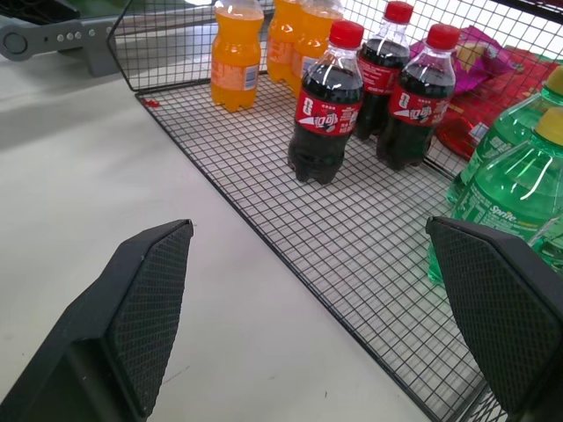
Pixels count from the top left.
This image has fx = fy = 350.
Input: How far from the camera would you say the spot at [388, 287] is? Give it in cm.
Output: 29.9
Input: Can you see whether the spot at [279, 339] or the spot at [332, 178] is farther from the camera?
Output: spot at [332, 178]
Input: Tell me whether the spot at [197, 405] is closer to the camera than the spot at [65, 153]. Answer yes or no.
Output: Yes
